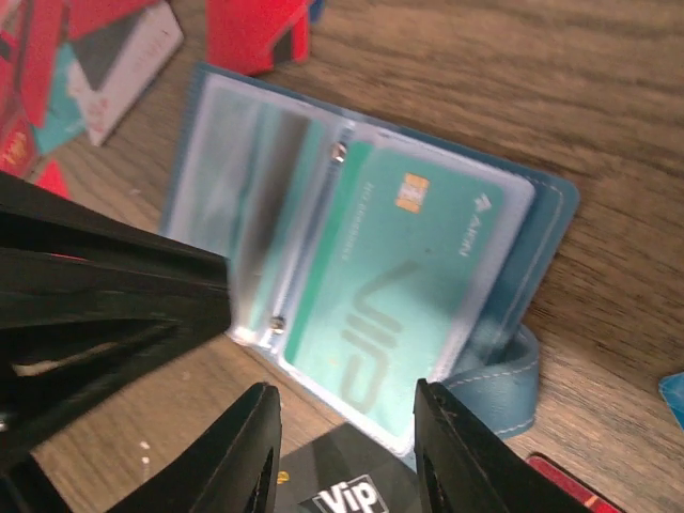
> How far is the green credit card seen at (412,221) from the end of the gripper fingers in centimeters?
6.2 cm.
> Is the robot's tool lined up with the blue card seen at (673,384), allowing 4.4 cm of error? Yes or no?
No.
> Is the teal card holder seen at (326,200) less than 4.9 cm away from the gripper tips or not? Yes or no?
No.
> Given the gripper's current pointing direction, how far ahead of the fingertips is the blue card seen at (673,384) in centimeters?
1.2 cm.
